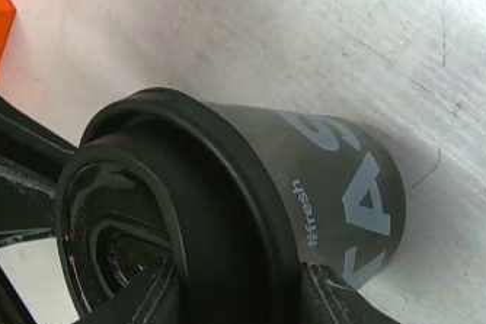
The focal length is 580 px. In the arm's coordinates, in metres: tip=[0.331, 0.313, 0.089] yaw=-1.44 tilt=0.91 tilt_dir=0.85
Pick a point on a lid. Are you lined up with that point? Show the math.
Lid: at (227, 305)
Where the gripper would land if lowered vertically: (392, 190)
Offset right in the image ≈ 0.014 m, ignoring height (the point only appears left of the landing spot because of the viewpoint)
Offset up in the image ≈ -0.004 m
Image right, in the arm's axes = (cos(yaw), sin(yaw)) = (cos(-1.44), sin(-1.44)) = (0.130, -0.991)
Image up, in the arm's axes = (-sin(yaw), cos(yaw)) = (0.991, 0.130)
Move = offset right × image right + offset up × image up = 0.014 × (0.130, -0.991) + (-0.004) × (0.991, 0.130) = (-0.002, -0.014) m
Target = tip + move = (0.331, 0.313) + (-0.002, -0.014) = (0.329, 0.299) m
Distance to move = √((-0.002)² + (-0.014)²) = 0.014 m
Lined up (within 0.02 m)? 0.014 < 0.02, so yes
